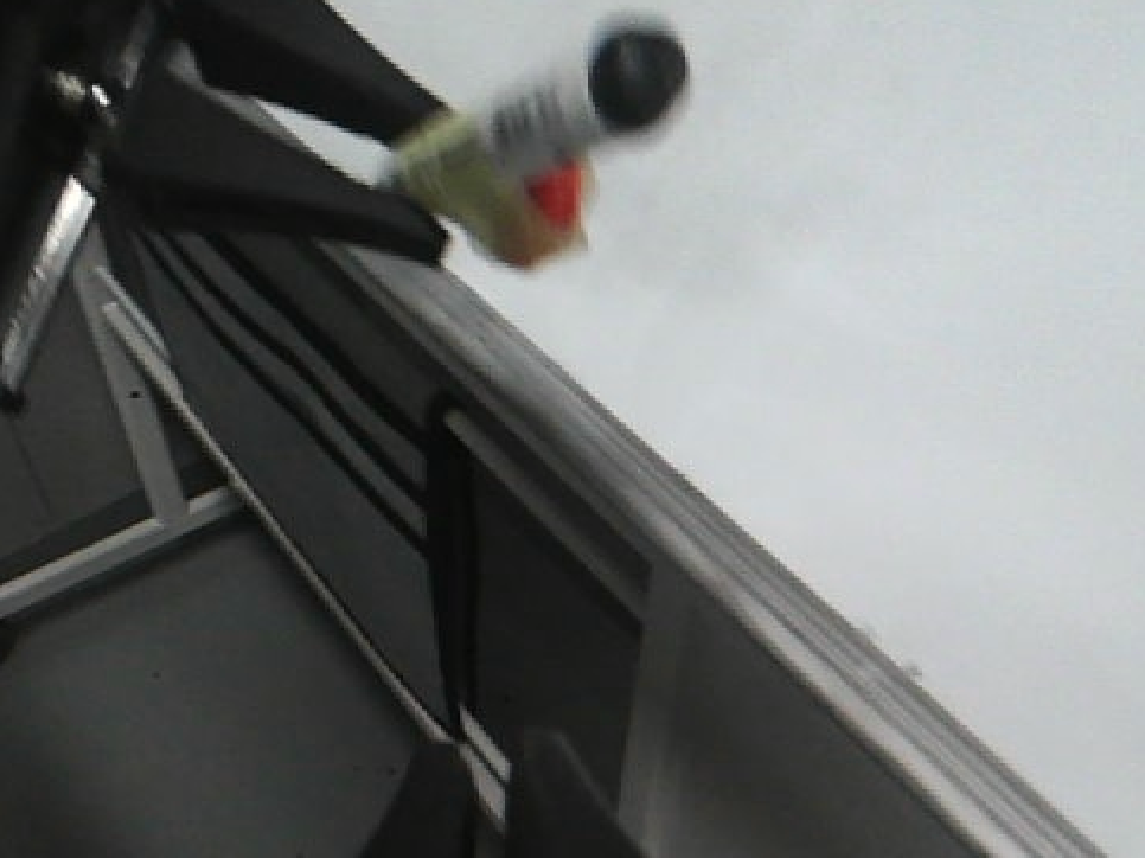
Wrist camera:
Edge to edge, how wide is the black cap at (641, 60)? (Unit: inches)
Edge to edge, the black cap at (641, 60) spans 0.6 inches.
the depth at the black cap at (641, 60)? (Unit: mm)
The black cap at (641, 60) is at a depth of 186 millimeters.
